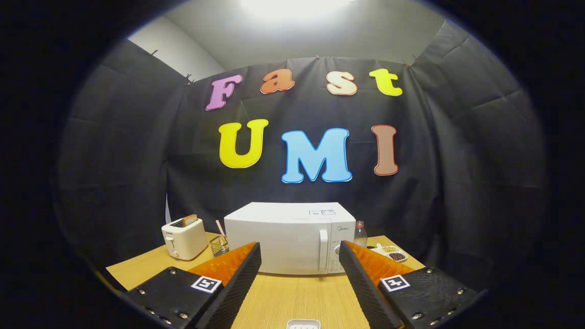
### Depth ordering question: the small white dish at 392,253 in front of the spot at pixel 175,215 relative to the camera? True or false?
True

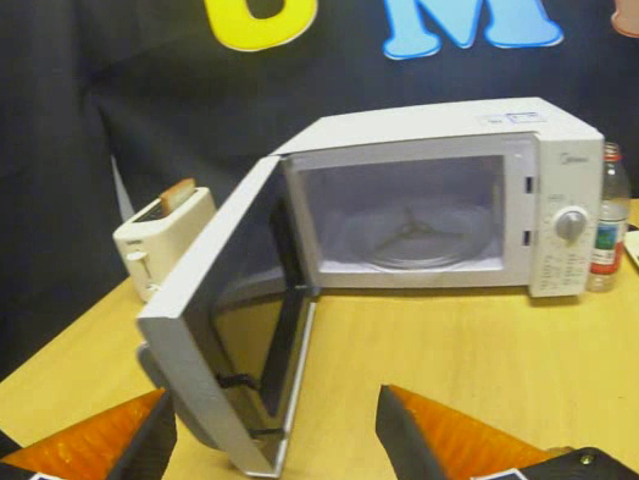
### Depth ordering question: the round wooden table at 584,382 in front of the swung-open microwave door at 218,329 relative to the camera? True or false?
False

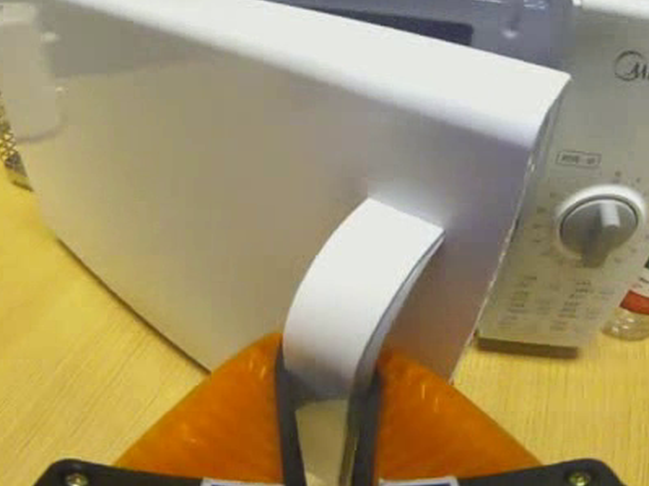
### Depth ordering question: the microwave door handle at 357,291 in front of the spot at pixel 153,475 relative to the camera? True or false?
False

